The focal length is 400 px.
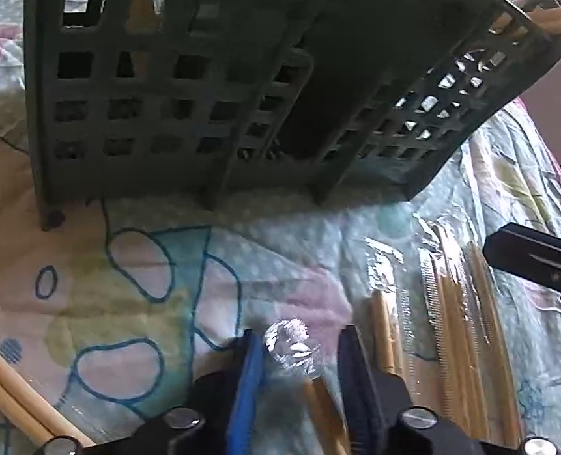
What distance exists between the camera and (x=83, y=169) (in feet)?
0.349

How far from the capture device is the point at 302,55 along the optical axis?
98 millimetres

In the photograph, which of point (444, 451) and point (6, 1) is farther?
point (6, 1)

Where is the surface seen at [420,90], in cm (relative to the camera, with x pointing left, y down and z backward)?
(-4.8, -4.8, -12.8)

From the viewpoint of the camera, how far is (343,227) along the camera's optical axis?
163 mm

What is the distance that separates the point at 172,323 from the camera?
112 mm

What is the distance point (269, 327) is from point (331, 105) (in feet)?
0.242

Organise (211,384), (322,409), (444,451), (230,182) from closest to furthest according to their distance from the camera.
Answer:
1. (444,451)
2. (211,384)
3. (322,409)
4. (230,182)

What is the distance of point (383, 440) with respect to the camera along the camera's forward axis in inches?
2.74

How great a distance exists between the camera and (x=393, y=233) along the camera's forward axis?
0.175m

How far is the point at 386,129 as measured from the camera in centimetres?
14.5

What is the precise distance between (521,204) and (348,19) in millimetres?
230

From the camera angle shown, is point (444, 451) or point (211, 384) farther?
point (211, 384)

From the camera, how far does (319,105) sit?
0.125 meters

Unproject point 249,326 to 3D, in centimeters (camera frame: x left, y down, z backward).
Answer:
(1.0, 3.1, -12.2)

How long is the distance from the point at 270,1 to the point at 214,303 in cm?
8.7

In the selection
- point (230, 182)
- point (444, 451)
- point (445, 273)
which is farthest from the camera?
point (445, 273)

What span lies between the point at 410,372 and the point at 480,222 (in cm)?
12.0

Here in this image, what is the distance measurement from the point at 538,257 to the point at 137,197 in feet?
0.537

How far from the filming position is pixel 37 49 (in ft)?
0.217

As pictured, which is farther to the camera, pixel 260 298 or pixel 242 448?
pixel 260 298

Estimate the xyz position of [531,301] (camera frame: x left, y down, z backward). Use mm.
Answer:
(-147, 42, -201)

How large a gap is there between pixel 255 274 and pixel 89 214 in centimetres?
5.8
